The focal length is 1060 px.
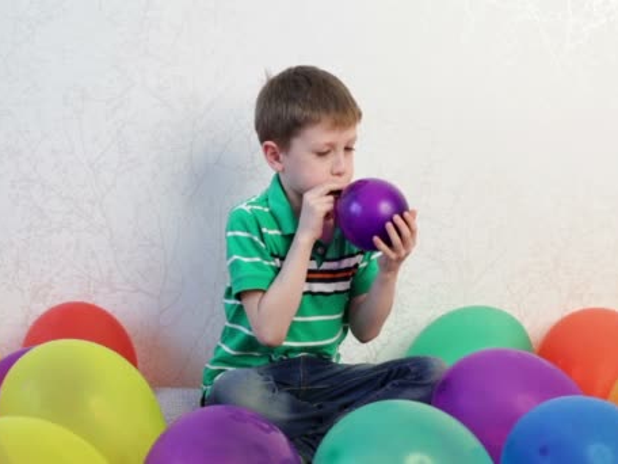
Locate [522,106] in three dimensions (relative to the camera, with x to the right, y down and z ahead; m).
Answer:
(0.42, -0.25, 2.09)

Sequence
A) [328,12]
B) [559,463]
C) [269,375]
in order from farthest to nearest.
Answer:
[328,12] → [269,375] → [559,463]

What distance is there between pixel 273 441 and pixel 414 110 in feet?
3.01

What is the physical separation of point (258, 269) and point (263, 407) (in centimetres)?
23

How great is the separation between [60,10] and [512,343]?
3.51 ft

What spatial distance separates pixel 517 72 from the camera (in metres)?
2.08

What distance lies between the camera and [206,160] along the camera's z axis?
209 cm

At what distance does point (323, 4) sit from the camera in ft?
6.72

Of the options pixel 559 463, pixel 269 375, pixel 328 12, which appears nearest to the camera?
pixel 559 463

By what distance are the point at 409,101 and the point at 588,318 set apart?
1.77 feet

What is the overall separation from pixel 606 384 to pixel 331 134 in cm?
68

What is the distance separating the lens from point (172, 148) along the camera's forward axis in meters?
2.08

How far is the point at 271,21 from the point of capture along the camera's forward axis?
6.73 feet

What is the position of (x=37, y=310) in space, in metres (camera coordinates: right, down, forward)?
(-0.55, 0.16, 2.15)

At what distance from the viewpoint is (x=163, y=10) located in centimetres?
205

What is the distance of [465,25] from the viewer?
6.75 ft

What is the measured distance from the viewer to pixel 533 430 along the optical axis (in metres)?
1.35

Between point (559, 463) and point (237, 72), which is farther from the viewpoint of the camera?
point (237, 72)

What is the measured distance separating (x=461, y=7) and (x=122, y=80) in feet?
2.20

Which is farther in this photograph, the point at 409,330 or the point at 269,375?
the point at 409,330

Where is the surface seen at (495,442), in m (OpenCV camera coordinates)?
(0.27, 0.31, 1.54)

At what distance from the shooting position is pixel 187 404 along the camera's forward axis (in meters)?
2.01
